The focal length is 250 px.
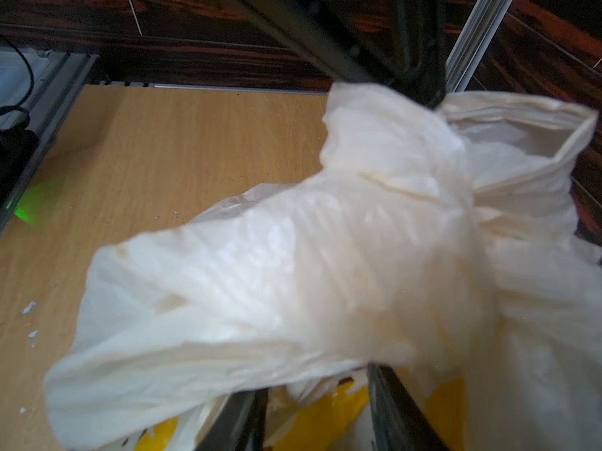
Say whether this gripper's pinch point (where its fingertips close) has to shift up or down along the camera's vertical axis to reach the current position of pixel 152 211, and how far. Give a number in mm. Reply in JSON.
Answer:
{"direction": "up", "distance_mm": 66}

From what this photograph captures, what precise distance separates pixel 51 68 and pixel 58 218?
30.6 centimetres

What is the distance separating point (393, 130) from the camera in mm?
72

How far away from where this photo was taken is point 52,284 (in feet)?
0.829

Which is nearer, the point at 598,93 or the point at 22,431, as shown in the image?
the point at 22,431

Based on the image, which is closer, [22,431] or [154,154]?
[22,431]

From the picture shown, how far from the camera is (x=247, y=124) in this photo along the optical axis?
1.383 ft

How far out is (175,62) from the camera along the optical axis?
1.654ft

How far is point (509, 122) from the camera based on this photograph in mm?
88

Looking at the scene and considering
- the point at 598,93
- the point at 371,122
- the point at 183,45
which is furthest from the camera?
the point at 183,45

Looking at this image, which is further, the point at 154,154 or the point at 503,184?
the point at 154,154

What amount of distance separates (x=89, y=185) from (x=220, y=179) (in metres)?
0.152

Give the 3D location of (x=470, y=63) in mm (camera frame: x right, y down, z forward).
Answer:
(380, -338, 546)

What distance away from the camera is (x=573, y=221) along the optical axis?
90 millimetres

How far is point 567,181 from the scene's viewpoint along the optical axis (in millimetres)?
87

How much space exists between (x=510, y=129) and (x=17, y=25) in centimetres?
70.2

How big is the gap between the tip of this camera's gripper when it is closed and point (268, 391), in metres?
0.019

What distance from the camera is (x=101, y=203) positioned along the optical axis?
12.14 inches

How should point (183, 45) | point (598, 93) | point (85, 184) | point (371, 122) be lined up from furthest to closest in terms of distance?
point (183, 45) > point (598, 93) > point (85, 184) > point (371, 122)

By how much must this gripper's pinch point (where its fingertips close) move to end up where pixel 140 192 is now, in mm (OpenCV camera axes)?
(-203, -88, 227)

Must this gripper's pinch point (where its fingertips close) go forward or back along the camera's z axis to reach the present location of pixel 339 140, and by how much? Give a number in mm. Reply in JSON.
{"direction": "back", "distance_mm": 23}

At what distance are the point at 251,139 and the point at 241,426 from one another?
1.260 feet

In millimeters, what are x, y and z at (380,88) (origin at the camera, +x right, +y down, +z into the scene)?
(24, -38, 73)

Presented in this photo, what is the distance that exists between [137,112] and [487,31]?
26.65 inches

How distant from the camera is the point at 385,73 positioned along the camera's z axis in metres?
0.070

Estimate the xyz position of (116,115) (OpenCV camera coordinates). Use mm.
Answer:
(-279, -156, 395)

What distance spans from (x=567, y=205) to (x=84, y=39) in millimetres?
676
